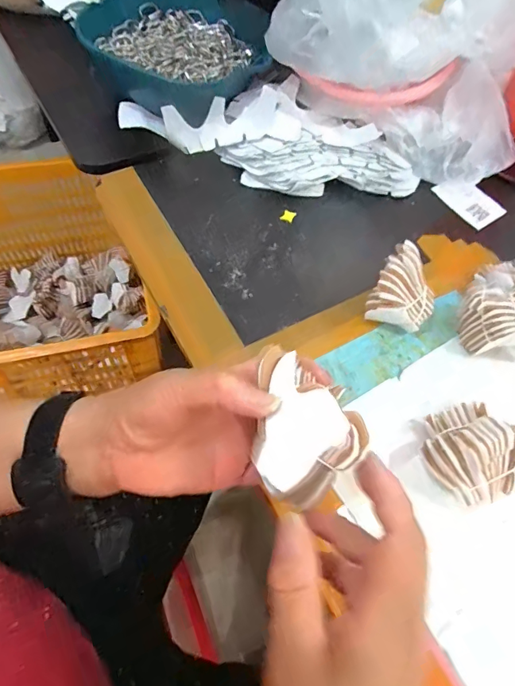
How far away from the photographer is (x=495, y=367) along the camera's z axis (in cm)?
42.6

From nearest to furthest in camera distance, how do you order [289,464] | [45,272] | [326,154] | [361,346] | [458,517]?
[289,464] → [458,517] → [361,346] → [326,154] → [45,272]

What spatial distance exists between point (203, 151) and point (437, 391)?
382 mm

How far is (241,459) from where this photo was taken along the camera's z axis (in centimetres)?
28.6

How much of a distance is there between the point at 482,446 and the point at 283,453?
0.19 meters

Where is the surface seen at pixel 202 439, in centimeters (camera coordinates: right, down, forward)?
(-3.5, 6.2, 27.8)

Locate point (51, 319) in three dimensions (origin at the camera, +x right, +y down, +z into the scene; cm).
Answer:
(-43.7, -5.1, 91.1)

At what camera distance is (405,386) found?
40.2cm

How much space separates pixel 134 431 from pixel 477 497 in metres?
0.27

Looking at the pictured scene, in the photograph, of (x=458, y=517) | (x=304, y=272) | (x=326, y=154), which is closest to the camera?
(x=458, y=517)

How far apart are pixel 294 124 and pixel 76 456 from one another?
1.469 ft

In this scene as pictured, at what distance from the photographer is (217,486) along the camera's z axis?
282mm

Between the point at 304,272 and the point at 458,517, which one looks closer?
the point at 458,517

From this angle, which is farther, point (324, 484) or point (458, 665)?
point (458, 665)

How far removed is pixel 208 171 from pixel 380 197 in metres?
0.22

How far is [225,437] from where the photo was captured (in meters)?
0.28

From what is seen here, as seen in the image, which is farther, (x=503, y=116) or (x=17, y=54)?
(x=17, y=54)

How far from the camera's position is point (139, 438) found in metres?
0.25

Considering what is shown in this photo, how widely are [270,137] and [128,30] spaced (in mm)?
236

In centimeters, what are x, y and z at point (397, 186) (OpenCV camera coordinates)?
(17.4, -19.5, 52.4)

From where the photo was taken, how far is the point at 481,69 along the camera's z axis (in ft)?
1.52

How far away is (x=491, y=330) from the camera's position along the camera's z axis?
39.4 centimetres

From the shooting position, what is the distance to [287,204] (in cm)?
50.1
